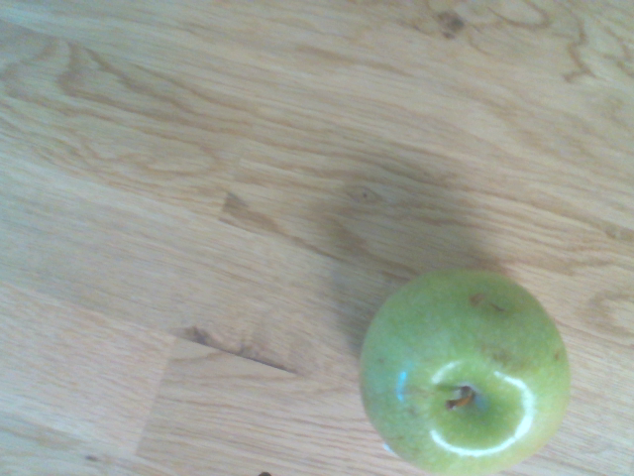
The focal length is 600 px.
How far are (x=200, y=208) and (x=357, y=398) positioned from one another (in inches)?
4.26

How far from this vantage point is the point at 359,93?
258 mm

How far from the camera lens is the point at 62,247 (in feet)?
0.872

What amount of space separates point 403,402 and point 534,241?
95 millimetres

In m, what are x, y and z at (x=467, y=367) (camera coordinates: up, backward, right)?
(-0.045, -0.199, 0.049)

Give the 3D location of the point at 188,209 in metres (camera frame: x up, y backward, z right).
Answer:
(0.010, -0.264, -0.057)

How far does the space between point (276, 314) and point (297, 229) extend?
0.039 metres

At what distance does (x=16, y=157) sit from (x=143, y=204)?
6.0 cm

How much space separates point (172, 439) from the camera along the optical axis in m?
0.270

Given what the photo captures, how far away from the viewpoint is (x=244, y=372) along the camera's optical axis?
267mm

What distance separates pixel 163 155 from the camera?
261 mm

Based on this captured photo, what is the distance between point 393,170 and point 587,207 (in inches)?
3.22

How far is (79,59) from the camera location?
26.0 centimetres

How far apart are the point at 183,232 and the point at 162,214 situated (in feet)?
0.039

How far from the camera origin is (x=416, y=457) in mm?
210

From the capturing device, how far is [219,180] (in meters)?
0.262

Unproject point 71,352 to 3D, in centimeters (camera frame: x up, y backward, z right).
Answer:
(-5.4, -27.0, -11.0)

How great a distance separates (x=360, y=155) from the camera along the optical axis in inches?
10.18
